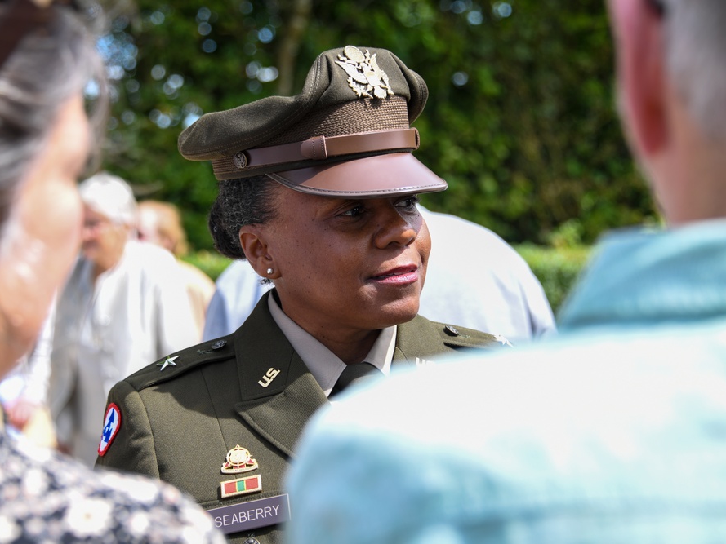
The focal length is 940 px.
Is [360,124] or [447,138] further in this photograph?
[447,138]

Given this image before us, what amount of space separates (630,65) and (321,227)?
4.69 feet

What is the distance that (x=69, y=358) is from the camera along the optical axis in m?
4.96

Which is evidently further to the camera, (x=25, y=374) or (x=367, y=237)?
(x=25, y=374)

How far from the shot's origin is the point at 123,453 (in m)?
2.21

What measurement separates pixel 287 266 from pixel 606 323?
1570 millimetres

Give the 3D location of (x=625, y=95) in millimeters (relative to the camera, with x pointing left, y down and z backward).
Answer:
(-275, -186, -987)

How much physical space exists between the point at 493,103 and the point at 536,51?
77 cm

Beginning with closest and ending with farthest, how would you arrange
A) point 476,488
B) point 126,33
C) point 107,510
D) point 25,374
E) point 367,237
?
1. point 476,488
2. point 107,510
3. point 367,237
4. point 25,374
5. point 126,33

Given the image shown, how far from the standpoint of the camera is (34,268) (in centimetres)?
120

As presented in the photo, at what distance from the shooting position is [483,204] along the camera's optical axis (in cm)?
1056

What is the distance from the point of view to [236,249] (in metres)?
2.70

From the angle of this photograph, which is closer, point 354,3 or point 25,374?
point 25,374

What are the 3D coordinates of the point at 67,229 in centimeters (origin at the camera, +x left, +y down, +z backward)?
(39, -6, -125)

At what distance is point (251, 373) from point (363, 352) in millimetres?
295

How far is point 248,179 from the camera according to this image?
8.25 feet

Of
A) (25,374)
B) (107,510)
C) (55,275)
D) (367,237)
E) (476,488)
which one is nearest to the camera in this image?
(476,488)

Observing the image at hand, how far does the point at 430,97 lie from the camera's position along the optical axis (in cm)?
1034

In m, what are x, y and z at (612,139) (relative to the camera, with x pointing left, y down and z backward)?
(-2.93, -1.56, -11.04)

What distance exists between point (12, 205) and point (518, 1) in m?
10.2

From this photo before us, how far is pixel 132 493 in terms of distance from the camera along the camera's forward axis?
1.08 meters

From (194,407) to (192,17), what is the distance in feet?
27.8

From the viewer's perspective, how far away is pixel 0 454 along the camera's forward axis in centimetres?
102
